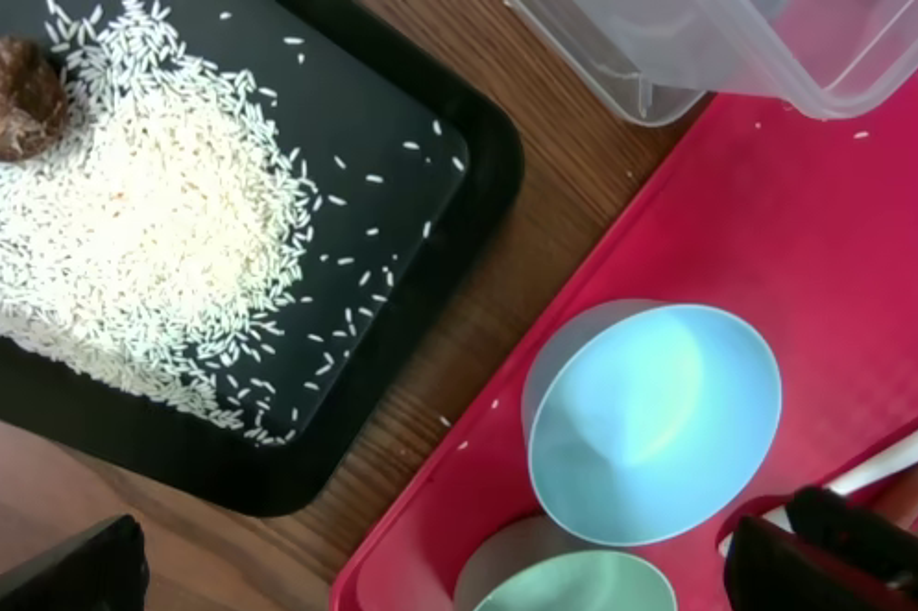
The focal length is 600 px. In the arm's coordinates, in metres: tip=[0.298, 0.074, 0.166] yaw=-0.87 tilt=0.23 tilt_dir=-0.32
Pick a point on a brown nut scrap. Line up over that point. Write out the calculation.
Brown nut scrap: at (6, 102)
Spot straight below the gripper: (360, 278)
Error right in the image ≈ -0.109 m
Error up in the image ≈ 0.069 m
Image right, in the arm's axes = (cos(yaw), sin(yaw)) = (cos(-0.87), sin(-0.87)) = (0.645, -0.764)
Image up, in the arm's axes = (-sin(yaw), cos(yaw)) = (0.764, 0.645)
Move = error right · image right + error up · image up = -0.109 · (0.645, -0.764) + 0.069 · (0.764, 0.645) = (-0.018, 0.128) m
Goal = tip + move = (0.298, 0.074) + (-0.018, 0.128) = (0.280, 0.202) m
Length of the move = √((-0.018)² + 0.128²) = 0.129 m
Already lined up (within 0.02 m)? 0.129 ≥ 0.02, so no
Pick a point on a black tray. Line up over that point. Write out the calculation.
Black tray: at (401, 111)
Spot straight below the gripper: (360, 278)
Error right in the image ≈ 0.018 m
Error up in the image ≈ 0.067 m
Image right, in the arm's axes = (cos(yaw), sin(yaw)) = (cos(-0.87), sin(-0.87)) = (0.645, -0.764)
Image up, in the arm's axes = (-sin(yaw), cos(yaw)) = (0.764, 0.645)
Move = error right · image right + error up · image up = 0.018 · (0.645, -0.764) + 0.067 · (0.764, 0.645) = (0.063, 0.029) m
Goal = tip + move = (0.298, 0.074) + (0.063, 0.029) = (0.361, 0.103) m
Length of the move = √(0.063² + 0.029²) = 0.069 m
Already lined up (within 0.02 m)? 0.069 ≥ 0.02, so no
